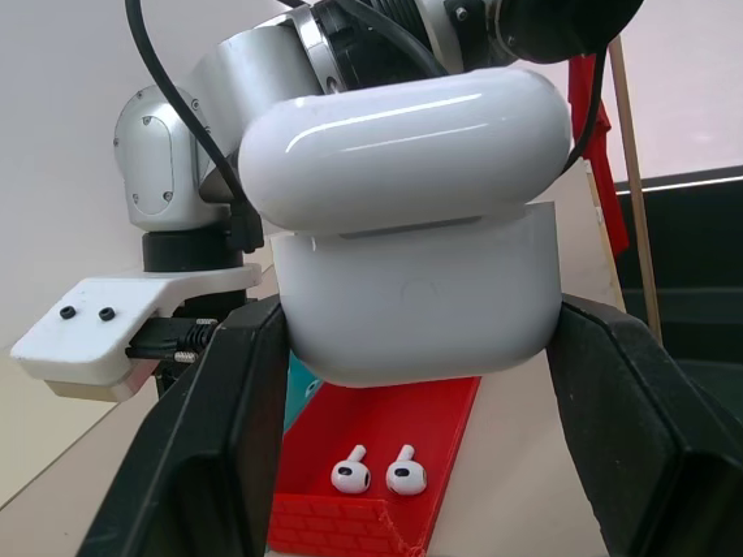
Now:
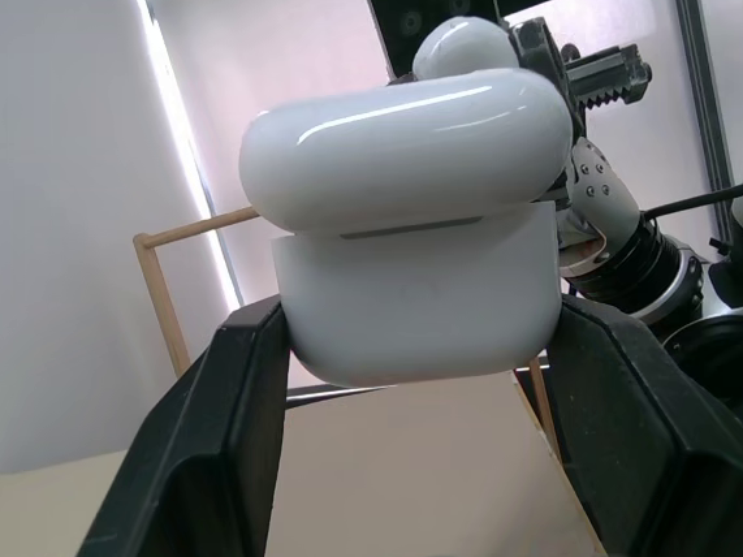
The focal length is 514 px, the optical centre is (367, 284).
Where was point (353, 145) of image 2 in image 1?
moved
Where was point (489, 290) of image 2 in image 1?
moved
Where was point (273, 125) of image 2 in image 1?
moved
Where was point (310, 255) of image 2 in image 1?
moved
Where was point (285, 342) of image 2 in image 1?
on the gripper
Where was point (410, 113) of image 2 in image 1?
moved
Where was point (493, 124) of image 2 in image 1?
moved
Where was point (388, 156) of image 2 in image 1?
moved
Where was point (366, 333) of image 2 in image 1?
moved
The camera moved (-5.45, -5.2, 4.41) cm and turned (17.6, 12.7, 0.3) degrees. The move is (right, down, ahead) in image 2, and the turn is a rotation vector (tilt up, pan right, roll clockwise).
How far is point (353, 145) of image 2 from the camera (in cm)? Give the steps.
Match in image 1: it moved, so can't triangulate
Depth ≈ 7.2 cm
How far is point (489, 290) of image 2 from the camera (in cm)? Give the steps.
Match in image 1: it moved, so can't triangulate
Depth ≈ 8.7 cm
